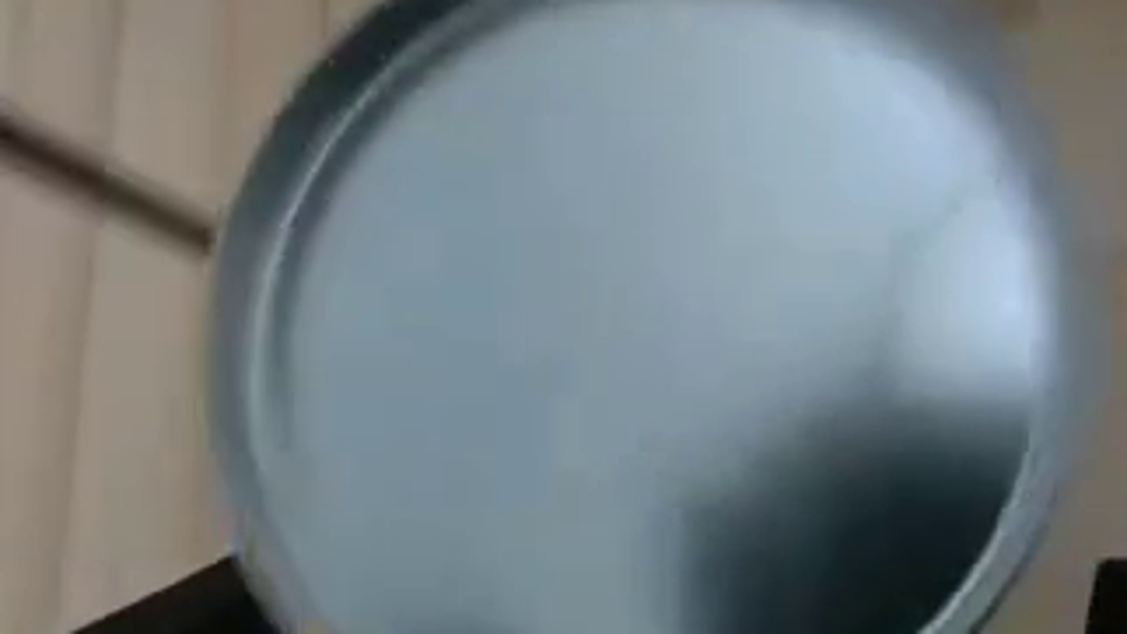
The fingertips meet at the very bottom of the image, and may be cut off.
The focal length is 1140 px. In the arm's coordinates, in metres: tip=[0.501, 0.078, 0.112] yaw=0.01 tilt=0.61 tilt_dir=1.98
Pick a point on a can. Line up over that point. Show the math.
Can: pixel (645, 341)
Going straight down, the gripper lands at: (722, 618)
Error right in the picture ≈ 0.001 m
Error up in the picture ≈ 0.018 m
Picture right, in the arm's axes = (cos(yaw), sin(yaw)) = (cos(0.01), sin(0.01)) = (1.000, 0.010)
Picture up, in the arm's axes = (-sin(yaw), cos(yaw)) = (-0.010, 1.000)
Move = error right × picture right + error up × picture up = 0.001 × (1.000, 0.010) + 0.018 × (-0.010, 1.000) = (0.001, 0.018) m
New position = tip + move = (0.501, 0.078) + (0.001, 0.018) = (0.502, 0.096) m
Length of the move = √(0.001² + 0.018²) = 0.018 m
Lined up before the move (within 0.02 m)? 0.018 < 0.02, so yes
